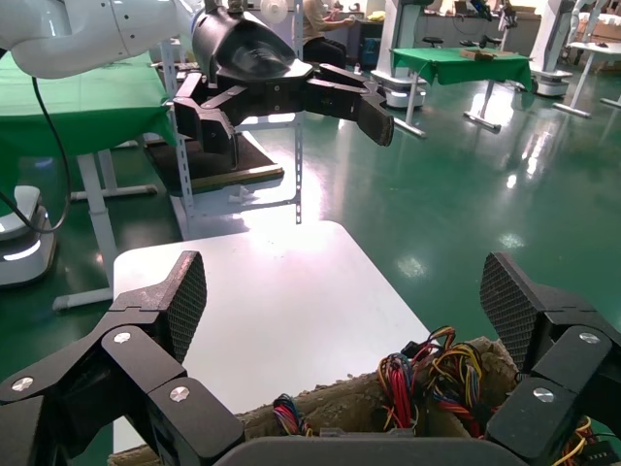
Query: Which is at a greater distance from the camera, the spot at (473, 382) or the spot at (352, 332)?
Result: The spot at (352, 332).
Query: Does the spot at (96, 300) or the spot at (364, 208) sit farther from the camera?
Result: The spot at (364, 208).
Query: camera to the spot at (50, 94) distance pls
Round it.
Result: Approximately 4 ft.
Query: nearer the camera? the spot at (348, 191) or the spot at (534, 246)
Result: The spot at (534, 246).
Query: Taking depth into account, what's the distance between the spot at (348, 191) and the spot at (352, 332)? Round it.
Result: Approximately 6 ft.
